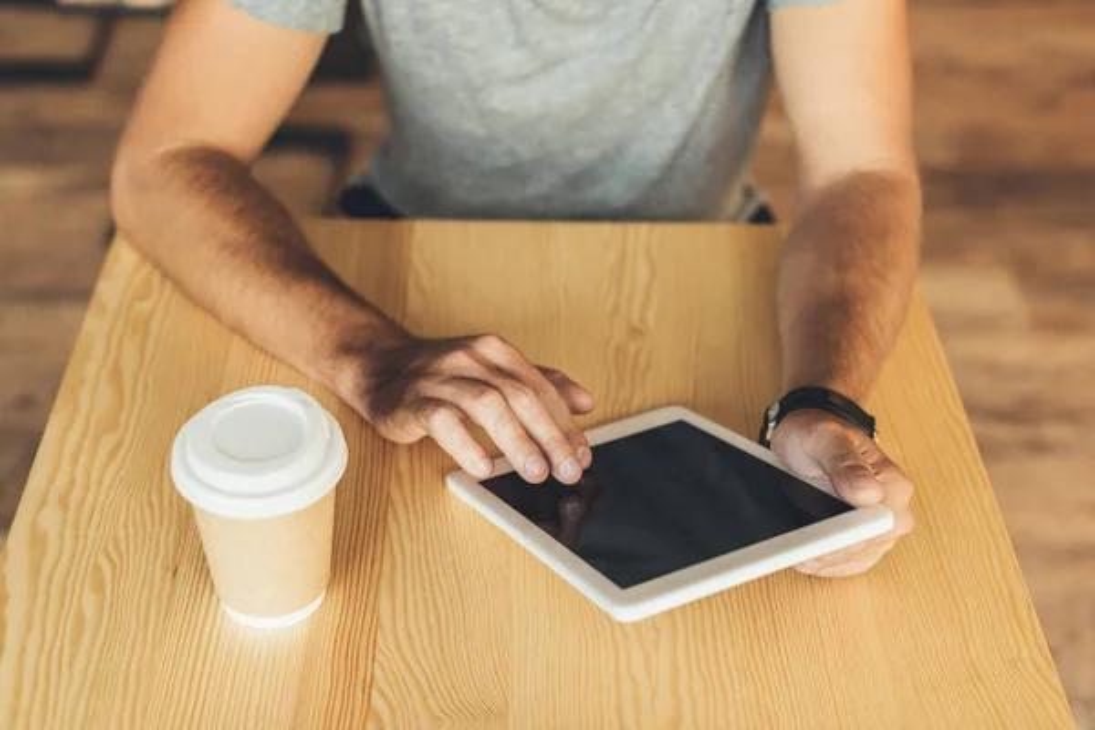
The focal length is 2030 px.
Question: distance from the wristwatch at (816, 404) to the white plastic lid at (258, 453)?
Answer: It comes to 37.2 centimeters.

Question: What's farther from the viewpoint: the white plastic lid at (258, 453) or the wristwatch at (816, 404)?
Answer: The more distant is the wristwatch.

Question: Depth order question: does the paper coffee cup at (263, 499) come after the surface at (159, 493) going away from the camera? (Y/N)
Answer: N

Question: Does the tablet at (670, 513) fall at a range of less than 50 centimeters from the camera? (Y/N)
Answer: N

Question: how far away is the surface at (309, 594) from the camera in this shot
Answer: Looks like 113.9 centimeters.

